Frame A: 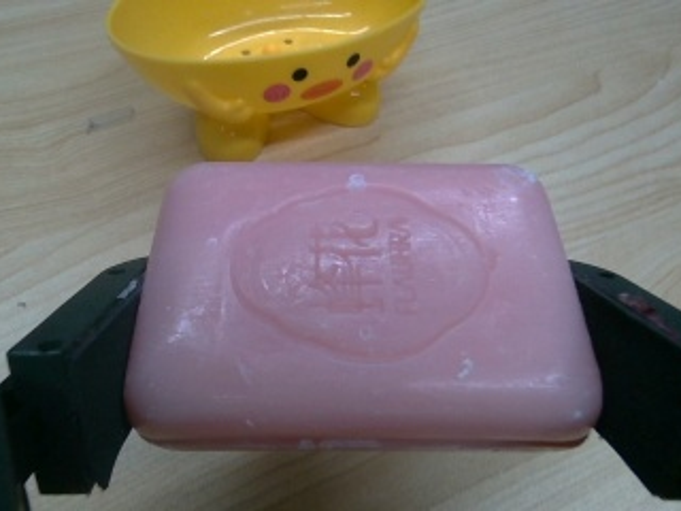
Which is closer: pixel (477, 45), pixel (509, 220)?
Pixel (509, 220).
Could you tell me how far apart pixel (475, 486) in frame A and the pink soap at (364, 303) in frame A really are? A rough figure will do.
100mm.
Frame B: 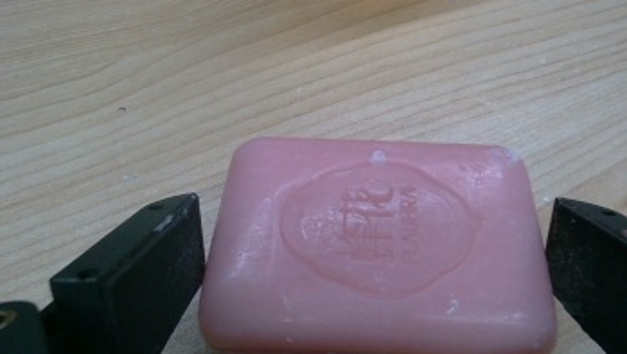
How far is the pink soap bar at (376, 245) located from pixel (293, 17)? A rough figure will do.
123mm.
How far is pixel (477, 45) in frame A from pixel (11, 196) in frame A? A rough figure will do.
242mm.
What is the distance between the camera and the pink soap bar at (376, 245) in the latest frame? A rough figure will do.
78mm.
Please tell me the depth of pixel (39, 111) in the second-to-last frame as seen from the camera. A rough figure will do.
200mm.
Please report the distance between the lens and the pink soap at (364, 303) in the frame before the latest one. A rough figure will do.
76mm.
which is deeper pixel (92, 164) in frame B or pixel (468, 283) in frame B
Pixel (92, 164) in frame B.
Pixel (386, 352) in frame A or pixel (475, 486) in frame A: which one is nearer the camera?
Pixel (386, 352) in frame A.
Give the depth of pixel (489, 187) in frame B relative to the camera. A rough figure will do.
83mm.
